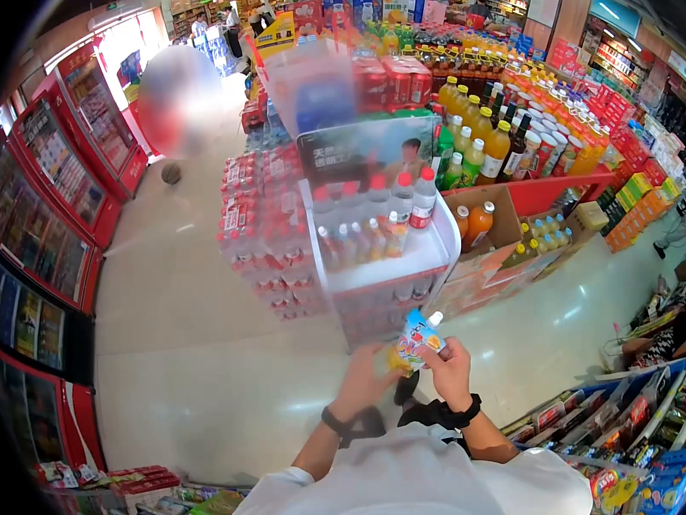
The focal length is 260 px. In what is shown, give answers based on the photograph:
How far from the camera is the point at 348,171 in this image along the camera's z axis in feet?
1.866

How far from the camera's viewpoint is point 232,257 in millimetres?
923

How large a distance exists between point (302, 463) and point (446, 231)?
632mm

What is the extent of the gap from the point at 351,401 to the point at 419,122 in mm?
573

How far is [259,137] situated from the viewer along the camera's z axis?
1.514 m

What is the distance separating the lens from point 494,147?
666 mm

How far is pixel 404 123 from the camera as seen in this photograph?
19.43 inches

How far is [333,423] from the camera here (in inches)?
15.94

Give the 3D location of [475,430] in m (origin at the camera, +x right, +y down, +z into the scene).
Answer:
(0.210, 0.288, 0.323)

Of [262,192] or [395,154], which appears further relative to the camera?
[262,192]

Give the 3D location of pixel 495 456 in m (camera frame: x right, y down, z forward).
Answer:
(0.247, 0.339, 0.292)

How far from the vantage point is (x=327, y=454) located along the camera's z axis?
1.250ft

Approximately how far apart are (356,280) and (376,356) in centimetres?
28.2

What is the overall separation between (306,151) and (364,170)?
5.51 inches

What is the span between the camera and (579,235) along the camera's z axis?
3.293 ft

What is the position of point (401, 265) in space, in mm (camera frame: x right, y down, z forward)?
(163, 22, 727)

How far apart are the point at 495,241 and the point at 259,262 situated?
91.2 cm

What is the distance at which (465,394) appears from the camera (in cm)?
35.4

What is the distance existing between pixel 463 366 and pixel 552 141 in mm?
880
